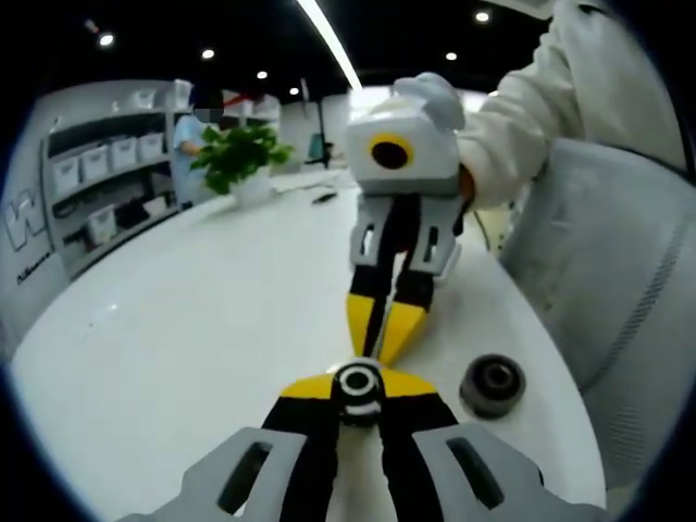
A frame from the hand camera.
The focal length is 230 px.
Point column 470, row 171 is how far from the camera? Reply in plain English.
The depth is 185 millimetres.
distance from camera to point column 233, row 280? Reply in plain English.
Looks like 271 millimetres.
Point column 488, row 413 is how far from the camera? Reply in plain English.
94 millimetres from the camera.
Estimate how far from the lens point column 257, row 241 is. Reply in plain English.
389 millimetres, roughly.
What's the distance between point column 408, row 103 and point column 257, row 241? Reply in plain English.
Roughly 348 millimetres.
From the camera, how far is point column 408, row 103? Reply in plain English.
That's 114 millimetres.
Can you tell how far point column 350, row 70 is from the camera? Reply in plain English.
About 2983 millimetres from the camera.
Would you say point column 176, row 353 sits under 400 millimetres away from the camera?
Yes.
